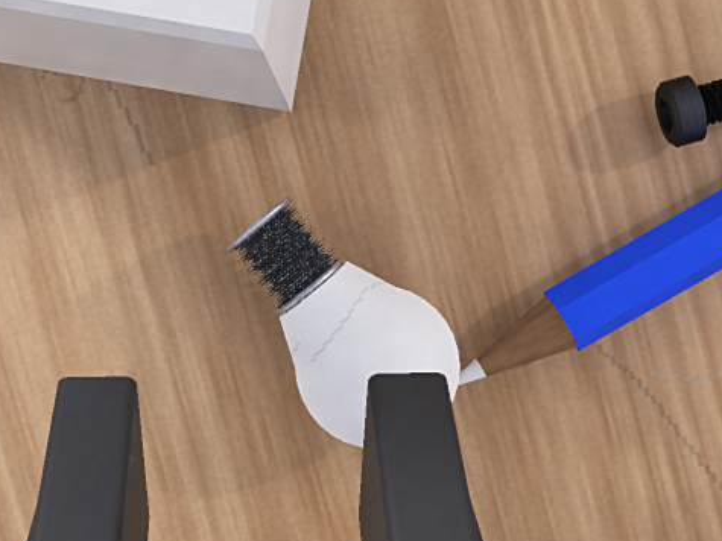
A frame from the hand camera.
From the lens, the surface at [525, 29] is about 6.9 inches away.
From the lens, the surface at [506, 85] is about 6.9 inches away.
From the lens, the pencil at [706, 237] is about 6.6 inches away.
From the lens, the bulb at [342, 322] is about 6.2 inches away.
From the lens, the surface at [228, 240] is about 6.9 inches away.
From the lens, the surface at [326, 329] is about 6.2 inches away.
